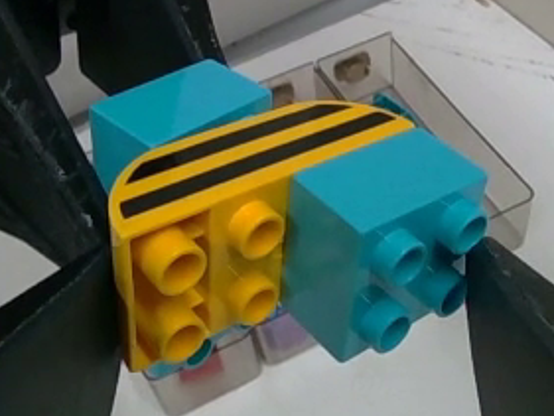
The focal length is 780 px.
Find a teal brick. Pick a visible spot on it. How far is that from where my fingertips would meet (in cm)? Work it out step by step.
Where the fingertips would meet: at (297, 258), depth ≈ 14.9 cm
Teal brick: at (385, 215), depth ≈ 12.9 cm
Ahead = object depth - fingertip depth = 12.9 - 14.9 = -2.0 cm
Right of the fingertips ≈ 1.5 cm
Down from the fingertips ≈ -1.0 cm
Distance = √(ahead² + right² + down²) = √((-2.0)² + 1.5² + (-1.0)²) = 2.7 cm
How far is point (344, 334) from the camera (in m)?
0.138
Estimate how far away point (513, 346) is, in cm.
10.8
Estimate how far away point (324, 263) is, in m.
0.135
